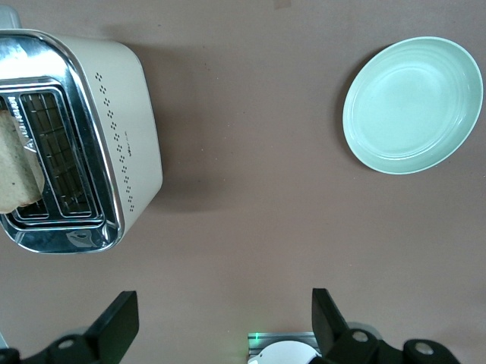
<question>Should the operator aim the camera further right or left to frame the mint-green plate @ column 414, row 100 in the middle?</question>
<answer>right</answer>
<question>Would the toaster have to move rightward in the picture to reach its centre?</question>
<answer>yes</answer>
